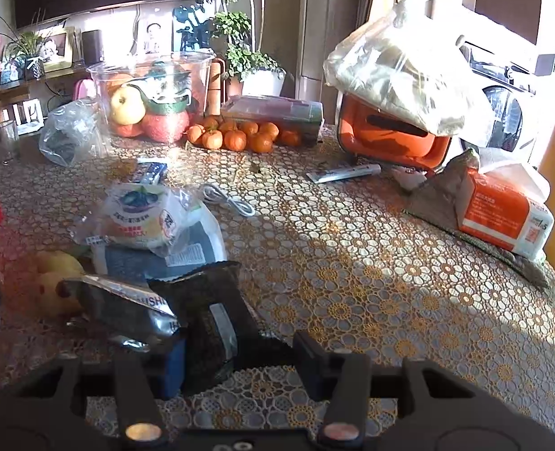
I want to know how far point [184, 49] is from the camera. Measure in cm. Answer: ~168.6 centimetres
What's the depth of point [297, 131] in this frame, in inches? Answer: ~22.4 inches
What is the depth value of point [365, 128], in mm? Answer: ~500 millimetres
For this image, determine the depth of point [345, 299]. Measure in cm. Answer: ~29.2 centimetres
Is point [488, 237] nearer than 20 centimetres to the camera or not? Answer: No
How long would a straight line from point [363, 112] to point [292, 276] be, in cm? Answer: ~30.6 centimetres
